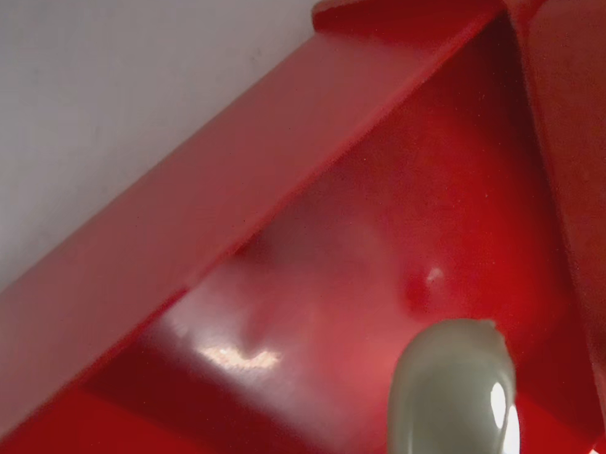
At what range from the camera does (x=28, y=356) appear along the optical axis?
7.7 centimetres

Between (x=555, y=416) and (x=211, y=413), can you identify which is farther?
(x=555, y=416)

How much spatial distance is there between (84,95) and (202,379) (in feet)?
0.256

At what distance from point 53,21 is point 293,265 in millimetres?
75

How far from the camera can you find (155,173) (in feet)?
0.353

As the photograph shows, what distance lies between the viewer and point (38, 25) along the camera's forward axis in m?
0.098

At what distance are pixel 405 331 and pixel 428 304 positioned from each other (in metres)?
0.014

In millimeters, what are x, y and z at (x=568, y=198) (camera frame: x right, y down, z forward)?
(51, -6, 72)

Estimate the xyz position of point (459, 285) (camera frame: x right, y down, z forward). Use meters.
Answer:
(0.069, 0.024, 0.171)

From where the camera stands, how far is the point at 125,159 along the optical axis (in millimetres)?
109

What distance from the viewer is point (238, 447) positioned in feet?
0.494

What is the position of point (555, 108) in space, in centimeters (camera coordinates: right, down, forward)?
(4.0, -1.8, 6.1)

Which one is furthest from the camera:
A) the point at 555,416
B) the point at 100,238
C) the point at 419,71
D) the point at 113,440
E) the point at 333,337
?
the point at 555,416

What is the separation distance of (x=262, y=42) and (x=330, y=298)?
7.7 cm

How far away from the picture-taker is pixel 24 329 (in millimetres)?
86

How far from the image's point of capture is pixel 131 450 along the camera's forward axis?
128 mm

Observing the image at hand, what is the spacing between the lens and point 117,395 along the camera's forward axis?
12.8 centimetres

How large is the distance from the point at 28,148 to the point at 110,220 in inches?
0.76

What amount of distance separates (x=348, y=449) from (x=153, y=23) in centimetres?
15.9

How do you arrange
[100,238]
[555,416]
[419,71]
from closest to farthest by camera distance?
[419,71], [100,238], [555,416]

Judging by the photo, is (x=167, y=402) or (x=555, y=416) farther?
(x=555, y=416)

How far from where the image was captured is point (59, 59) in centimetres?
10.0

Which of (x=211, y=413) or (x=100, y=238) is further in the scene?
(x=211, y=413)
